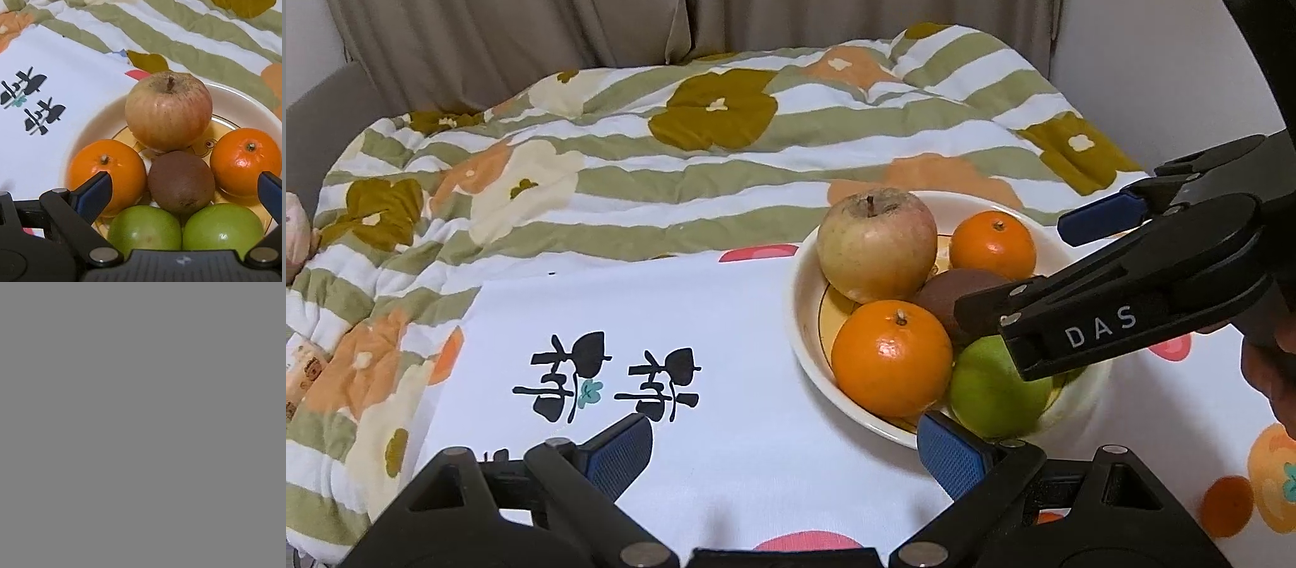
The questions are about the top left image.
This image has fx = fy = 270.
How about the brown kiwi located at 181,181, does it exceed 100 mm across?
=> no
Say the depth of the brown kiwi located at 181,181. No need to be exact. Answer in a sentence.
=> It's roughly 180 mm from the lens.
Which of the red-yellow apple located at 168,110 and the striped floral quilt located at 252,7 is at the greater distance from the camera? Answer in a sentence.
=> The striped floral quilt is the more distant one.
